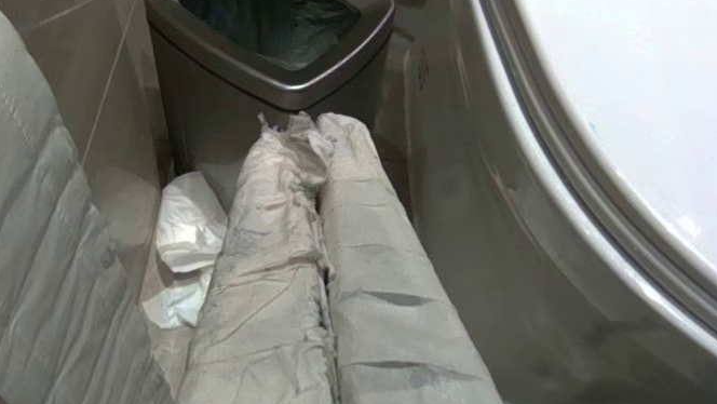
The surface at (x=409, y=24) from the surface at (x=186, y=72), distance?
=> approximately 20.0 inches
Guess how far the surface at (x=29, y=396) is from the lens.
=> approximately 11.0 inches
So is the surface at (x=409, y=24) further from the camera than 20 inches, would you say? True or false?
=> true
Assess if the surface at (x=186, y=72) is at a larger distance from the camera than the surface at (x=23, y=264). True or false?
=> true
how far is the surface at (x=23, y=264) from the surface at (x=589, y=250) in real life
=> approximately 12.1 inches
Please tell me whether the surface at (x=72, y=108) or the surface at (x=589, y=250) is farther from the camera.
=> the surface at (x=72, y=108)
